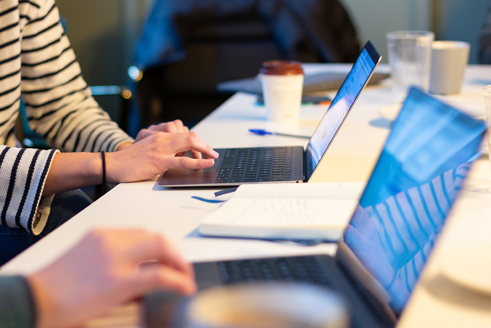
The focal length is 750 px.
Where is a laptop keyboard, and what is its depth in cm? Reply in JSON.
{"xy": [274, 270], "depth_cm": 73.8}
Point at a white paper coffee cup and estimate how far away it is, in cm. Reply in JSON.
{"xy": [282, 90], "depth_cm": 136.7}
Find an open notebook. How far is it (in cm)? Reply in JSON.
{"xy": [284, 211], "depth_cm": 86.9}
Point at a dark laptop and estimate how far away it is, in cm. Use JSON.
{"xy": [282, 157], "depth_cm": 112.2}
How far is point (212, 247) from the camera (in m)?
0.815
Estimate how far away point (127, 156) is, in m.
1.054
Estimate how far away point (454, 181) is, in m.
0.660
